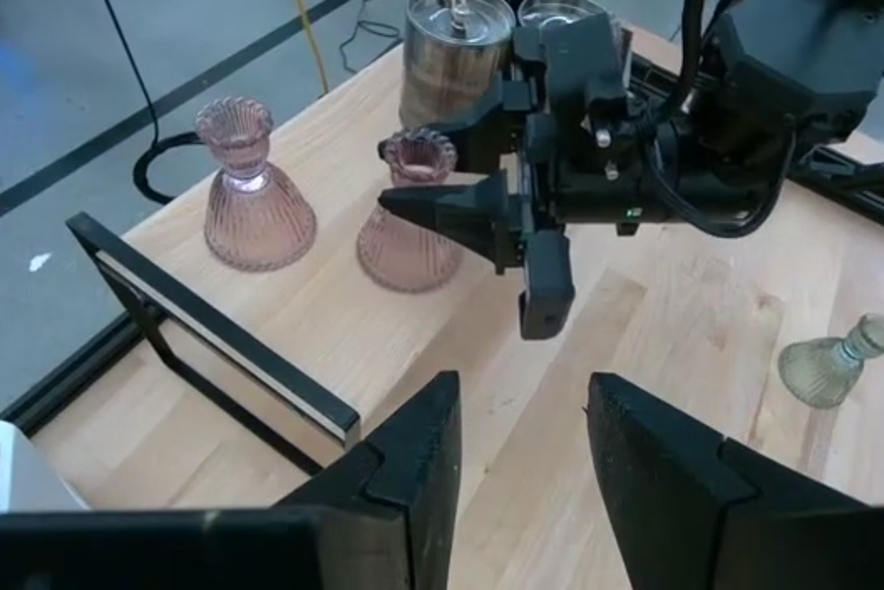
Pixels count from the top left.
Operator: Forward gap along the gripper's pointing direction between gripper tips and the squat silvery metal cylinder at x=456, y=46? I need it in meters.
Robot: 0.287 m
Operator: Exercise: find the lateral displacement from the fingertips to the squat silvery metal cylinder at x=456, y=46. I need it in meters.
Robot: Left: 0.020 m
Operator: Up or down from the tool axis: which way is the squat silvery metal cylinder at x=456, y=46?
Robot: Up
